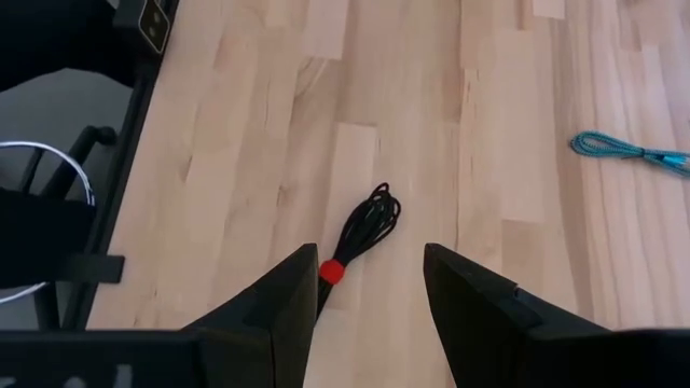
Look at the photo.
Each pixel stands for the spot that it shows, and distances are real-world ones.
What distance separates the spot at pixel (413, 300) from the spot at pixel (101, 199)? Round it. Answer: ~31 cm
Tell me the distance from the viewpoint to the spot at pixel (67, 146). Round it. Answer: ~131 cm
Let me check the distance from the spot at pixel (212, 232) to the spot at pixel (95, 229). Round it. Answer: ~11 cm
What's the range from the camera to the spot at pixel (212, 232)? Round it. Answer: ~33 cm
